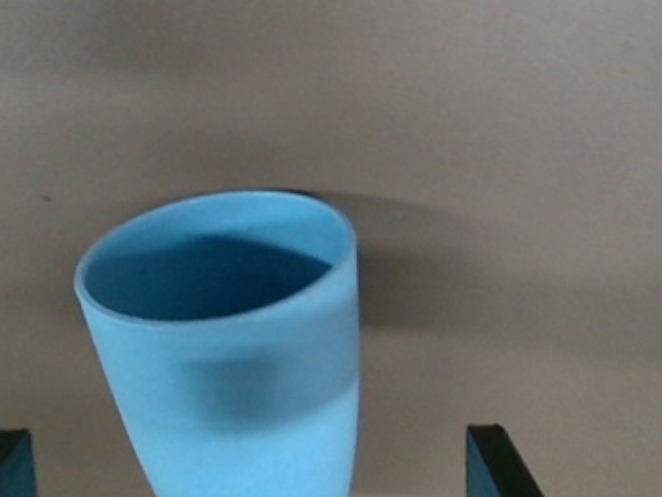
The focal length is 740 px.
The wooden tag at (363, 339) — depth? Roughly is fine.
No wooden tag visible.
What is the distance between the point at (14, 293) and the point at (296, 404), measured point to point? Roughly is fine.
About 0.13 meters.
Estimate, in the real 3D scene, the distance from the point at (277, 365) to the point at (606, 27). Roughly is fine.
About 0.14 meters.
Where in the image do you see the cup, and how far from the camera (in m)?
(236, 382), 0.20 meters
